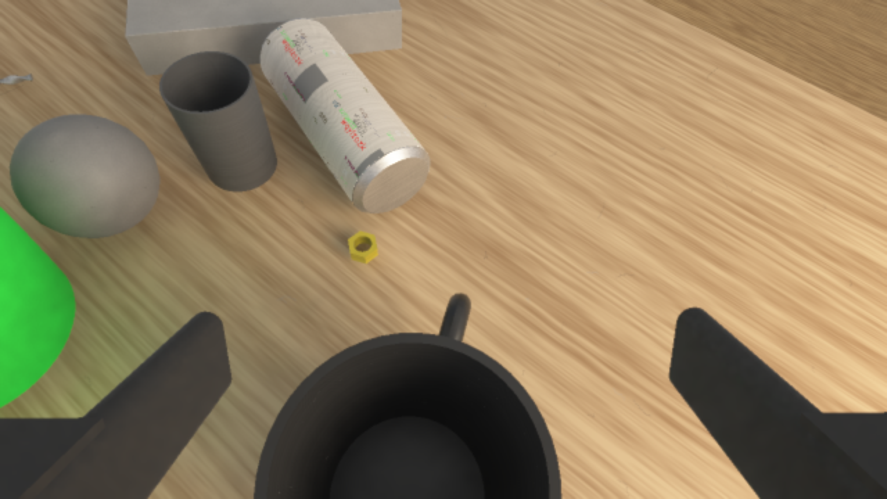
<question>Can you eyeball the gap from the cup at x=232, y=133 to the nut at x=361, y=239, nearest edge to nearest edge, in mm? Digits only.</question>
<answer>72</answer>
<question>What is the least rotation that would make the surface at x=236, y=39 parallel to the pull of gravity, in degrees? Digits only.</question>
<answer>0</answer>
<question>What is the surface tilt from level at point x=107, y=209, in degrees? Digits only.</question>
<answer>79</answer>
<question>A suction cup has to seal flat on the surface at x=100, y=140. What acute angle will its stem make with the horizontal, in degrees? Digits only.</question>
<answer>54</answer>
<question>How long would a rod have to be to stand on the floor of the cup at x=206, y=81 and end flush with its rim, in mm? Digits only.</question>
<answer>67</answer>
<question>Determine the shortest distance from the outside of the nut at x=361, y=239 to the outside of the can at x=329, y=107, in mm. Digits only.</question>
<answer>12</answer>
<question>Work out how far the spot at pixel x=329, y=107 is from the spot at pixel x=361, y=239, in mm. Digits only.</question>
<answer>79</answer>
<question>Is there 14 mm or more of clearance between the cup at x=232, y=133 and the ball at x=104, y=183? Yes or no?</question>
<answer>Yes</answer>
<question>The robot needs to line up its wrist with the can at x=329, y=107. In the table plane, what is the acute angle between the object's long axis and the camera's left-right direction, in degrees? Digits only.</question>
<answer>56</answer>
